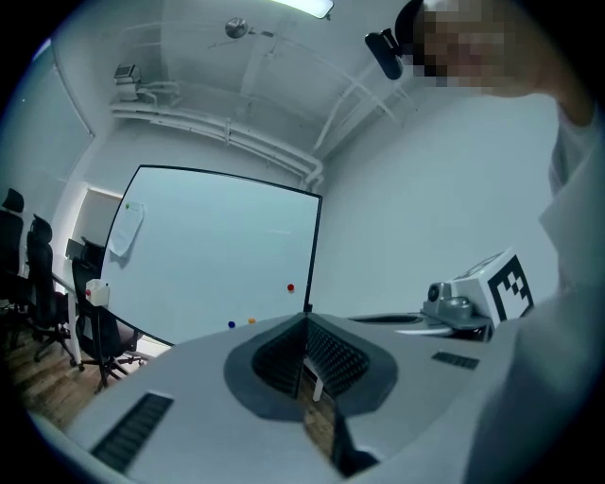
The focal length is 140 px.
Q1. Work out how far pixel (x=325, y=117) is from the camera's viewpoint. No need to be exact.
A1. 6 feet

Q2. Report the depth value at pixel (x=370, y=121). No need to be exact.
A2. 5 feet

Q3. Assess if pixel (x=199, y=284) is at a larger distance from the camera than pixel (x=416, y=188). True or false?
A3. false

